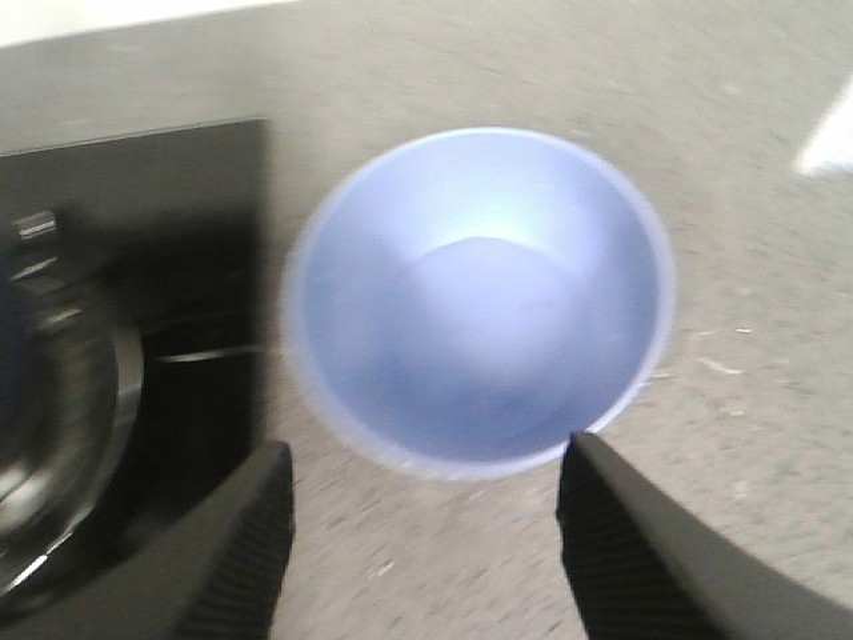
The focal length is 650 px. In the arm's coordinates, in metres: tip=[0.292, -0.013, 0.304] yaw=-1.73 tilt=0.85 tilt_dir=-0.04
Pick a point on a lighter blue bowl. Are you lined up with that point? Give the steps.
Lighter blue bowl: pixel (477, 287)
Where the gripper would land if lowered vertically: (498, 578)
Error right in the image ≈ 0.001 m
Error up in the image ≈ 0.132 m
Image right, in the arm's axes = (cos(yaw), sin(yaw)) = (cos(-1.73), sin(-1.73)) = (-0.159, -0.987)
Image up, in the arm's axes = (-sin(yaw), cos(yaw)) = (0.987, -0.159)
Move = error right × image right + error up × image up = 0.001 × (-0.159, -0.987) + 0.132 × (0.987, -0.159) = (0.130, -0.022) m
Goal = tip + move = (0.292, -0.013) + (0.130, -0.022) = (0.422, -0.035) m
Length of the move = √(0.130² + (-0.022)²) = 0.132 m
Lined up (within 0.02 m)? 0.132 ≥ 0.02, so no
